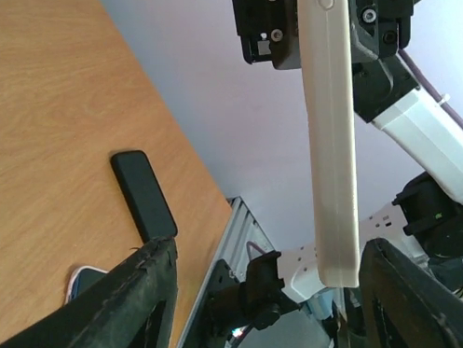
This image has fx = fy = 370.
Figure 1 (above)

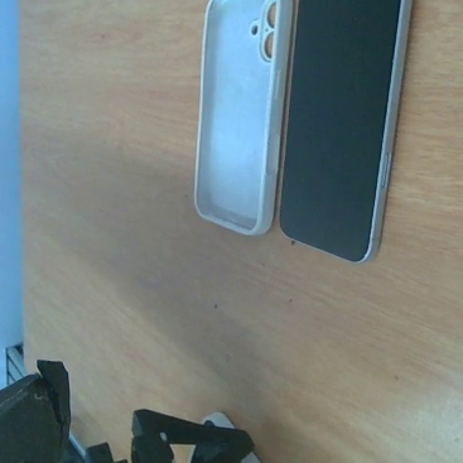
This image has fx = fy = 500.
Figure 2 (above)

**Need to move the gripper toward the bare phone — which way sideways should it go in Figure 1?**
left

